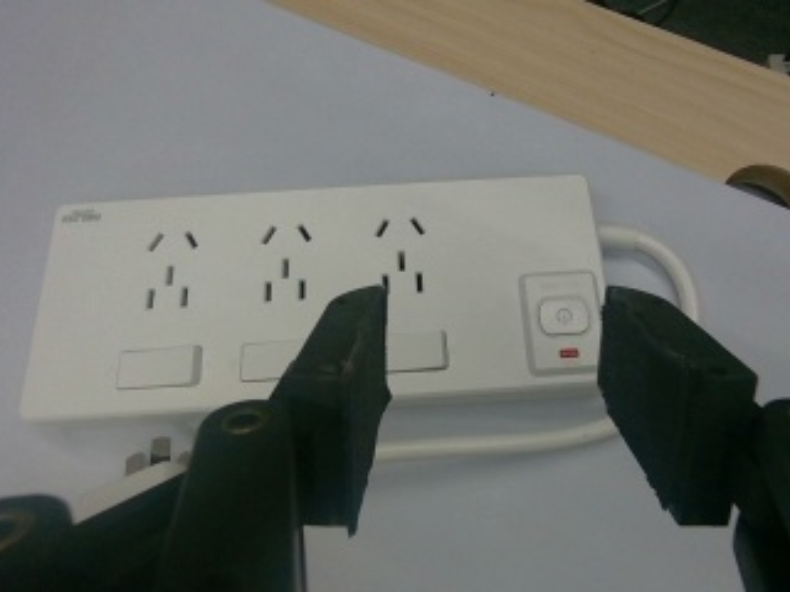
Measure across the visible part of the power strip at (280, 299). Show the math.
Actual size ≈ 20.8 cm
Edge pixels: (40, 312), (600, 283)
Apparent size = sqrt((600 - 40)^2 + (312 - 283)^2) = 561 px
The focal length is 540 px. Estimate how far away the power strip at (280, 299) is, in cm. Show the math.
Depth = focal length * actual size / apparent size = 540 * 20.8 / 561 = 20.0 cm
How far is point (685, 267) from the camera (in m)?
0.22
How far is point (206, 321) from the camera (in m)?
0.20
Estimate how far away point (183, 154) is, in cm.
24.8
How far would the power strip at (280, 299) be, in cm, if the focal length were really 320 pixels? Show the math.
Depth = focal length * actual size / apparent size = 320 * 20.8 / 561 = 11.9 cm
